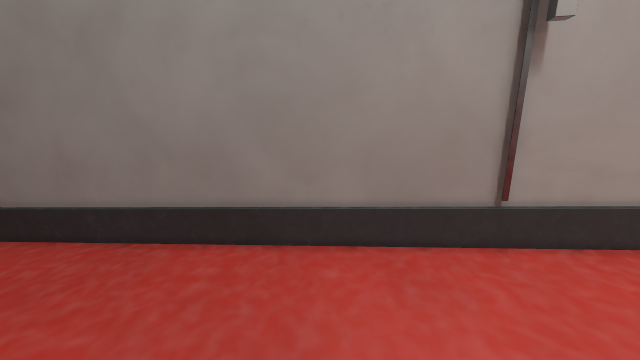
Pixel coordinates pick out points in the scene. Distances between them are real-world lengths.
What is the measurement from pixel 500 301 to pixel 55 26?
63.28 inches

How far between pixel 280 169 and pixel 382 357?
612 mm

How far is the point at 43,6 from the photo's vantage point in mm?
795

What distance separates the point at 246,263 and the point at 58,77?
95.1cm

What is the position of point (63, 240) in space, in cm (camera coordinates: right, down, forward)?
(-107.3, 25.3, 98.5)

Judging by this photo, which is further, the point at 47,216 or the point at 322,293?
the point at 47,216

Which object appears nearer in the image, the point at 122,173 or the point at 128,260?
the point at 128,260

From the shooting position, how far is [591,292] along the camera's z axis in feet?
2.005

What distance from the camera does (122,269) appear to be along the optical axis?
2.568 ft

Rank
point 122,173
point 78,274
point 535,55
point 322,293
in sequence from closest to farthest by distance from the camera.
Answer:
1. point 322,293
2. point 535,55
3. point 78,274
4. point 122,173

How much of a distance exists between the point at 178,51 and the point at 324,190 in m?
0.684

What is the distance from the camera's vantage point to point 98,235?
0.965 metres

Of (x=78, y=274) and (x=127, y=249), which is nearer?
(x=78, y=274)

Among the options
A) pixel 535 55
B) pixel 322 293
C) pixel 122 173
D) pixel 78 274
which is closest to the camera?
pixel 322 293

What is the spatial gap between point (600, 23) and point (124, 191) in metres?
1.671

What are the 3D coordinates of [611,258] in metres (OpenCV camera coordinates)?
(0.932, 0.251, 0.753)

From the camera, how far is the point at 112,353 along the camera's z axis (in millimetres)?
487

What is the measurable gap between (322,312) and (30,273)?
983 millimetres

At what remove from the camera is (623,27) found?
2.205ft

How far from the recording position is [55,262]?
83.9 centimetres

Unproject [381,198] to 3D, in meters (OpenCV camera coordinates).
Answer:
(0.221, 0.067, 0.848)

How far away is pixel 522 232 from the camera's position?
81.2cm

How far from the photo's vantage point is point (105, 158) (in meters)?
0.905
